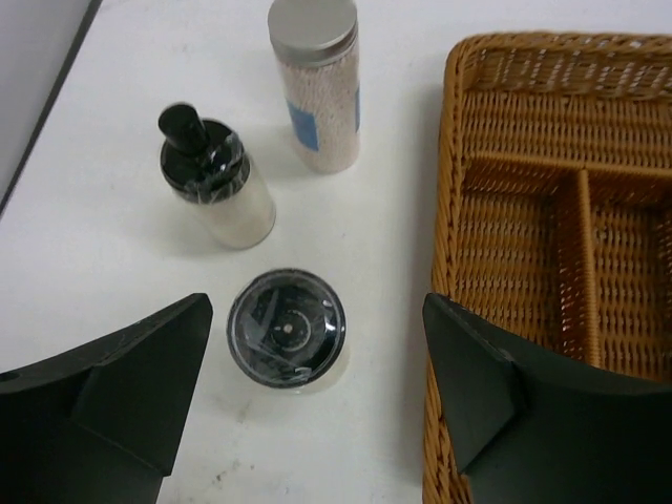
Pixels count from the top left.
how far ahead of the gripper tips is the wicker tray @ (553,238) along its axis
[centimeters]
around 15 cm
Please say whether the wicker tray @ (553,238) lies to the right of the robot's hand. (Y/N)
Y
